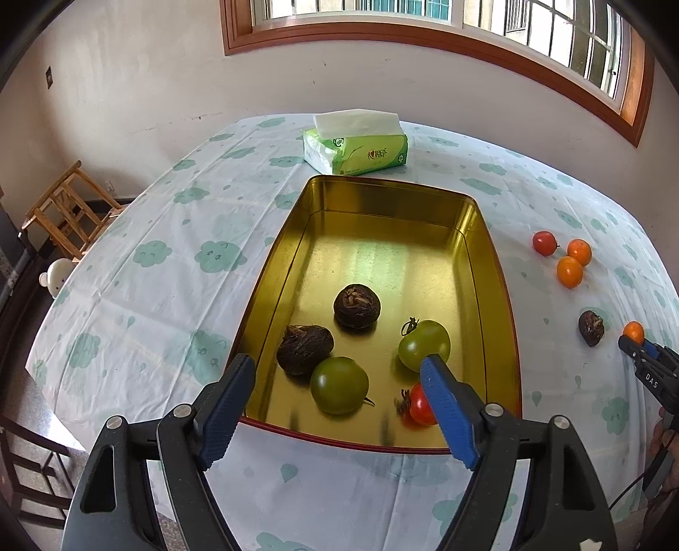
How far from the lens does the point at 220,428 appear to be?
71 mm

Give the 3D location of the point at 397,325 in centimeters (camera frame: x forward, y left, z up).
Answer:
(20.5, -4.8, -3.0)

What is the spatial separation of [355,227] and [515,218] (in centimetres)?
23.7

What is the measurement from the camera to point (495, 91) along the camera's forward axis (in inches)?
19.97

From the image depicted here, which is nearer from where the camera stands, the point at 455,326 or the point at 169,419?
the point at 169,419

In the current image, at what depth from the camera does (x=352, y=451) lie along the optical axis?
5.82 inches

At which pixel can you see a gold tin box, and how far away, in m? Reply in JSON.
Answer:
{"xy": [382, 204], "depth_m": 0.269}

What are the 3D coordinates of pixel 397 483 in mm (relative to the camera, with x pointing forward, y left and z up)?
(132, -39, -128)

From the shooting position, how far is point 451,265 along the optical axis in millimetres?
243

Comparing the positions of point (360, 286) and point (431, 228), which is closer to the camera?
point (360, 286)

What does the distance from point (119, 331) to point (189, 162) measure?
379mm

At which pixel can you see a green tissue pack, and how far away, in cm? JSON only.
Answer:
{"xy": [355, 142], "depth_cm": 30.7}

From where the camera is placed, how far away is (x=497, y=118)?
571 millimetres

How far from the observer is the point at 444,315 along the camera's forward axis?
210 millimetres

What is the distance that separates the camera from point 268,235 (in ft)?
0.890

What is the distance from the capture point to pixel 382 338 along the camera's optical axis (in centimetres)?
19.9

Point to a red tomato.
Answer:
(421, 405)

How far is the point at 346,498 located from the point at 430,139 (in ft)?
1.909

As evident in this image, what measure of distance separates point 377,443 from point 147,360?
202mm

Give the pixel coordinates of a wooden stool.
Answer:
(68, 208)

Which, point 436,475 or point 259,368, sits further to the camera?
point 259,368
